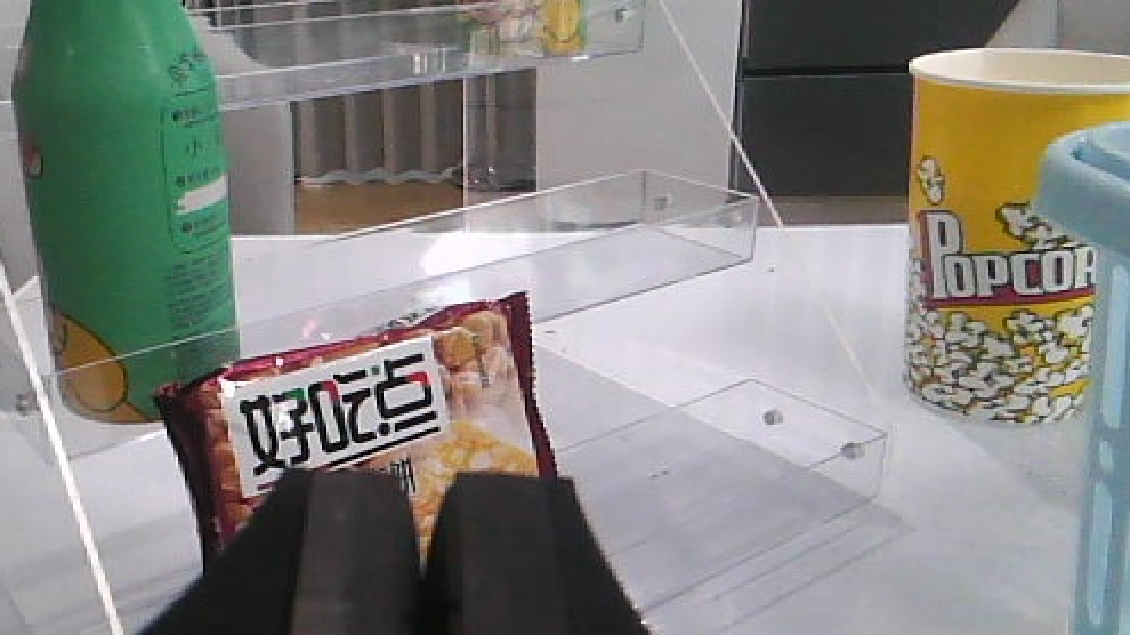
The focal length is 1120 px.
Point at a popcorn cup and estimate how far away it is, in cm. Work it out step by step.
Pixel: (998, 325)
Edge pixels: (1027, 423), (1033, 51)
Apparent size = √((1033 − 1027)² + (423 − 51)²) = 372 px
Actual size ≈ 19.5 cm
Depth = focal length × actual size / apparent size = 1120 × 19.5 / 372 = 58.7 cm
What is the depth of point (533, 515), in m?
0.106
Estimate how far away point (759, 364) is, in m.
0.669
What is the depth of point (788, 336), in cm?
70.8
